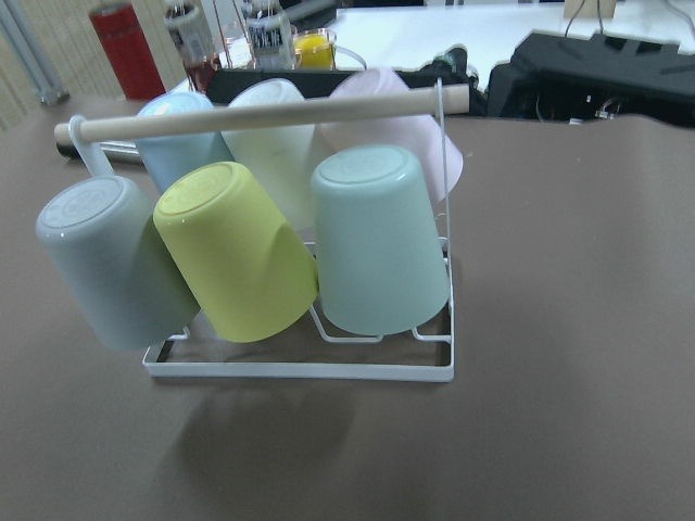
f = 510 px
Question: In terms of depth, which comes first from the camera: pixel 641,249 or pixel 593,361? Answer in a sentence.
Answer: From the camera's viewpoint, the closer of pixel 641,249 and pixel 593,361 is pixel 593,361.

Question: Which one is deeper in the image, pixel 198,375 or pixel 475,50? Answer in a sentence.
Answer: From the camera's viewpoint, the farther of pixel 475,50 and pixel 198,375 is pixel 475,50.

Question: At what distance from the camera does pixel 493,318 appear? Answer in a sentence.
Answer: From where the picture was taken, pixel 493,318 is about 373 millimeters away.

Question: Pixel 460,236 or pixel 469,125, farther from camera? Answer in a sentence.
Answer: Given pixel 460,236 and pixel 469,125, the farther one from the lens is pixel 469,125.

